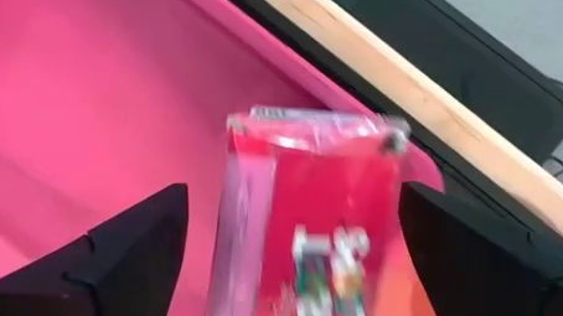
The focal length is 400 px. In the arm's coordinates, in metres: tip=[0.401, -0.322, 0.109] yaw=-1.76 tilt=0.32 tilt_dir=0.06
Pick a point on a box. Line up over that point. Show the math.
Box: pixel (320, 223)
Where the gripper would land: (303, 204)
Gap right in the image ≈ 0.003 m
Gap up in the image ≈ 0.000 m
Image right, in the arm's axes = (cos(yaw), sin(yaw)) = (cos(-1.76), sin(-1.76)) = (-0.188, -0.982)
Image up, in the arm's axes = (-sin(yaw), cos(yaw)) = (0.982, -0.188)
Move = gap right × image right + gap up × image up = 0.003 × (-0.188, -0.982) + 0.000 × (0.982, -0.188) = (-0.001, -0.003) m
New position = tip + move = (0.401, -0.322) + (-0.001, -0.003) = (0.400, -0.325) m
Length of the move = √((-0.001)² + (-0.003)²) = 0.003 m
Lined up before moving (within 0.02 m)? 0.003 < 0.02, so yes
